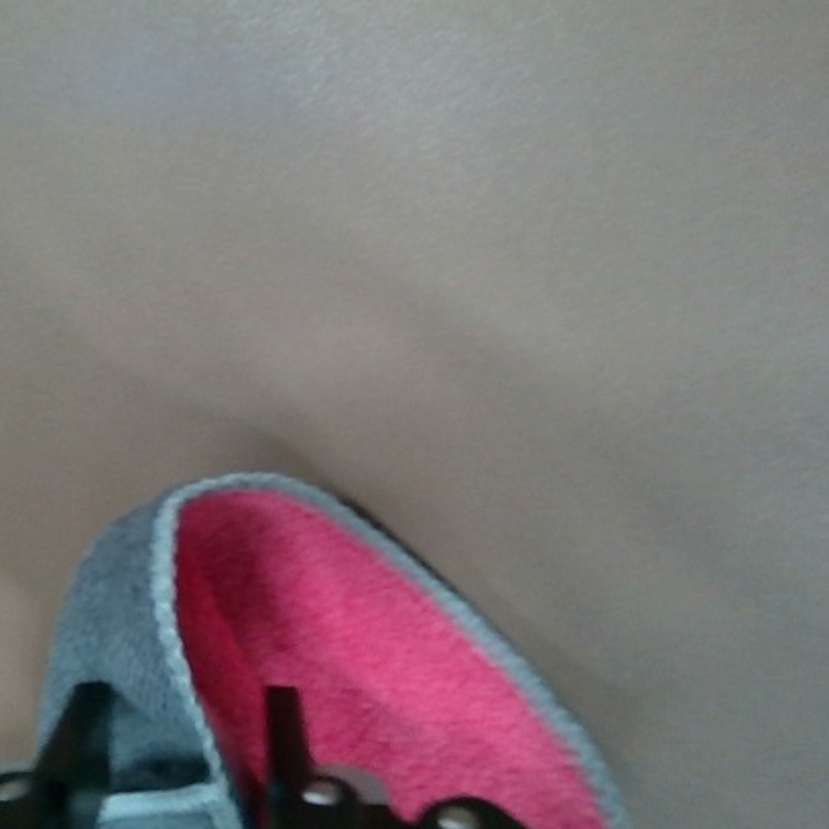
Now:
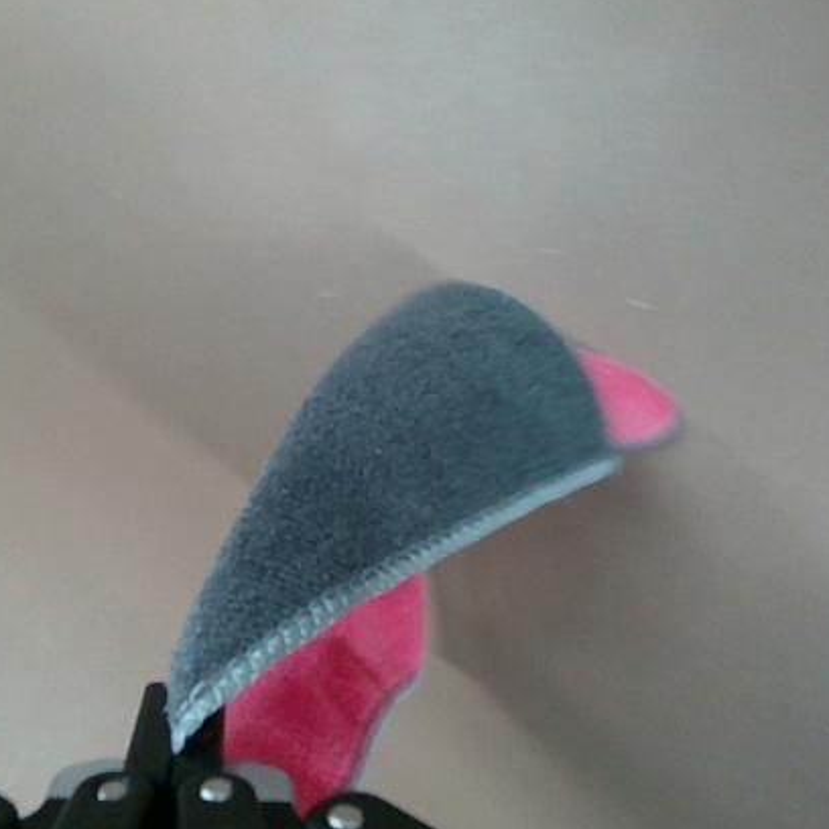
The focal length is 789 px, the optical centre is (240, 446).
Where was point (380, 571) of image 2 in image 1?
moved
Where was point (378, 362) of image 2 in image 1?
moved
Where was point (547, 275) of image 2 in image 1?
out of view
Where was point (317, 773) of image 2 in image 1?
moved
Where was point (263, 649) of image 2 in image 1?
moved
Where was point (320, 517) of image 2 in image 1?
moved
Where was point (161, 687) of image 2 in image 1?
on the gripper
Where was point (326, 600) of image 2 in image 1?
moved
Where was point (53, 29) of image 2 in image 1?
out of view
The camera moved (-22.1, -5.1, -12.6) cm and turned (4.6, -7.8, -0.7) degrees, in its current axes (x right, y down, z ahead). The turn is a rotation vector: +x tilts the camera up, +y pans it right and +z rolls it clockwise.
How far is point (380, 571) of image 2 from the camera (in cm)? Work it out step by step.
Same point in image 1: it moved, so can't triangulate
Depth by eye ≈ 14.1 cm
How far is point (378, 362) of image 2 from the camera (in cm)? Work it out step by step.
Same point in image 1: it moved, so can't triangulate
Depth by eye ≈ 18.2 cm
